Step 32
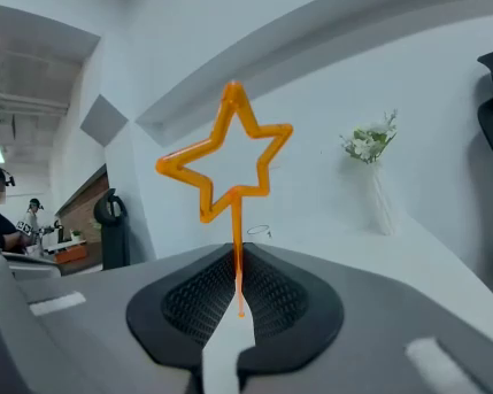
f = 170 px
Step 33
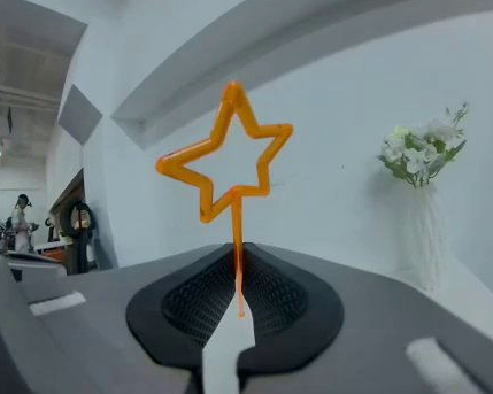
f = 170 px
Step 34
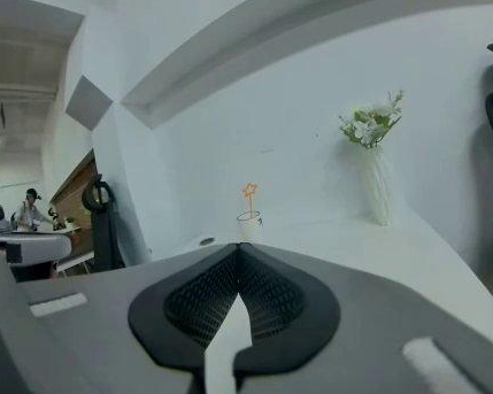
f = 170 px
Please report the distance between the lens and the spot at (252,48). 47.7cm
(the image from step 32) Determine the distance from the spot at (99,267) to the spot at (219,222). 91.6cm
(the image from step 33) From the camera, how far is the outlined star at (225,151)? 51.1cm
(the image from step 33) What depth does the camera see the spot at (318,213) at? 41.6cm
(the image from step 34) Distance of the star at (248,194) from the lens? 65.0cm
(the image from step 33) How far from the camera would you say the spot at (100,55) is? 50.6cm
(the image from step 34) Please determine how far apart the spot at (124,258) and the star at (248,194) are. 87.0cm
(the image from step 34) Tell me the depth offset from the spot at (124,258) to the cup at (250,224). -36.1cm
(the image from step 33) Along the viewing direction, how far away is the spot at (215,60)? 44.1cm
